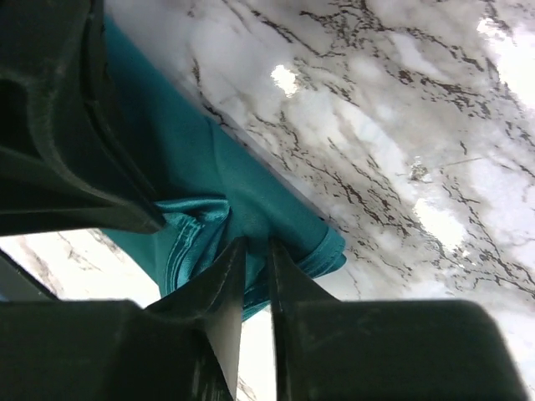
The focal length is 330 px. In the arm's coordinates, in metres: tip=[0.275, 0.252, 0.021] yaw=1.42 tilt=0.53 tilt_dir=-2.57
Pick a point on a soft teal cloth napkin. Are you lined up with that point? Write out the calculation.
Soft teal cloth napkin: at (220, 196)
Spot straight below the gripper: (256, 245)
Offset right in the picture ≈ -0.017 m
Offset up in the picture ≈ 0.021 m
Picture right, in the arm's axes = (cos(yaw), sin(yaw)) = (cos(1.42), sin(1.42)) = (0.150, 0.989)
Picture up, in the arm's axes = (-sin(yaw), cos(yaw)) = (-0.989, 0.150)
Move = offset right × picture right + offset up × picture up = -0.017 × (0.150, 0.989) + 0.021 × (-0.989, 0.150) = (-0.023, -0.014) m
Target = tip + move = (0.275, 0.252) + (-0.023, -0.014) = (0.252, 0.238) m
Length of the move = √((-0.023)² + (-0.014)²) = 0.027 m
Lined up (within 0.02 m)? 0.027 ≥ 0.02, so no
